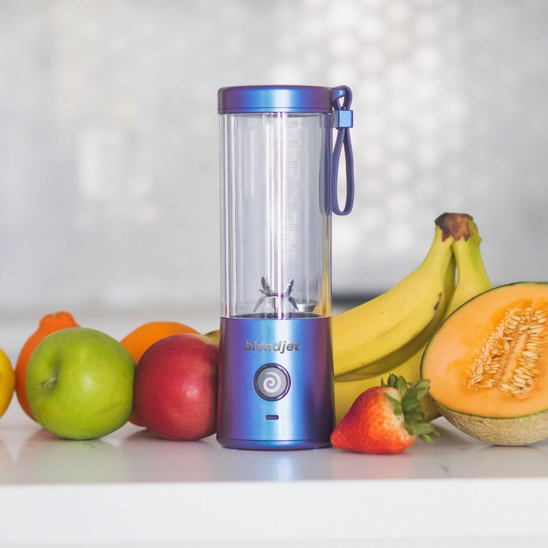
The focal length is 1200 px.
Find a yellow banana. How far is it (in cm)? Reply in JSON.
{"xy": [412, 363], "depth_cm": 83.4}
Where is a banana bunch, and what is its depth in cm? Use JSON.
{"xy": [407, 315], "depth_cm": 83.1}
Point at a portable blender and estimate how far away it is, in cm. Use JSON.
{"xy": [280, 263], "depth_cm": 76.9}
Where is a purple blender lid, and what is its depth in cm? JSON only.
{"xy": [277, 99], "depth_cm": 73.7}
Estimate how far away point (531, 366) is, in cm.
74.0
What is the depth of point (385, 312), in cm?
83.3
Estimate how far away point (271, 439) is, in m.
0.734
